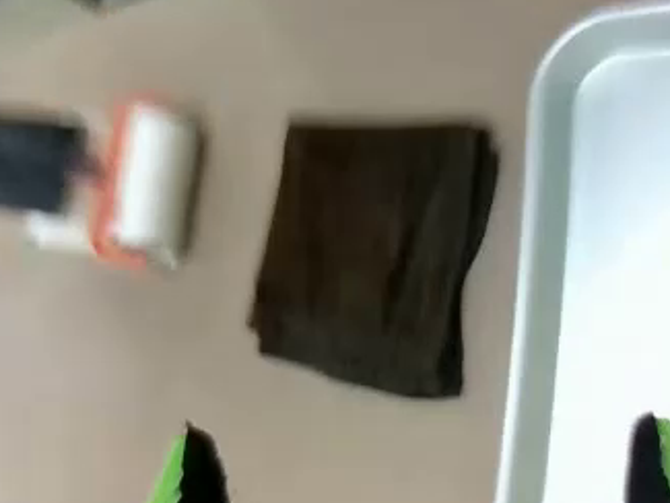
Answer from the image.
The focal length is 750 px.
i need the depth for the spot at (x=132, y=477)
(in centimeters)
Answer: Roughly 58.5 cm from the viewpoint.
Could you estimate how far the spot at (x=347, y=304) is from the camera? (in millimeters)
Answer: Depth: 467 mm.
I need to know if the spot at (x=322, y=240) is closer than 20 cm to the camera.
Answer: nope
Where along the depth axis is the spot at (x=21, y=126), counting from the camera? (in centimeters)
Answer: 55.4 cm or so.
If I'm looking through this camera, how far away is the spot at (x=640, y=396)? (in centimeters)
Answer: The spot at (x=640, y=396) sits about 35.3 cm away.
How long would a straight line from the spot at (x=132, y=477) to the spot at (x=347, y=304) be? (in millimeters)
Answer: That's roughly 259 mm.
